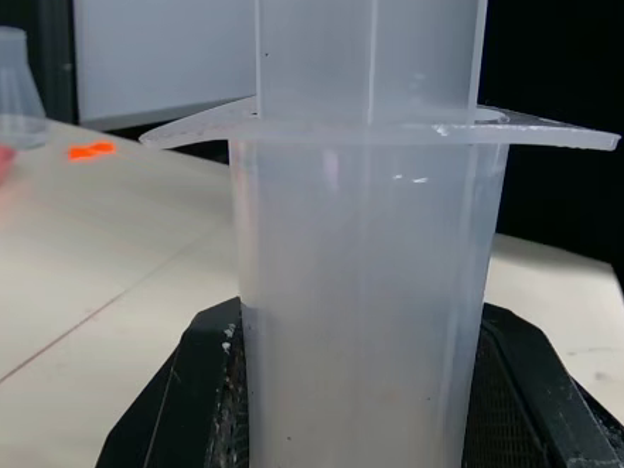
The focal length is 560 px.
* **distance from camera to point column 471, row 191:** 7.2 centimeters
* **farther target (point column 367, row 173, point column 64, row 317):** Point column 64, row 317
* **greater camera distance (point column 60, row 28, point column 355, row 386):** Point column 60, row 28
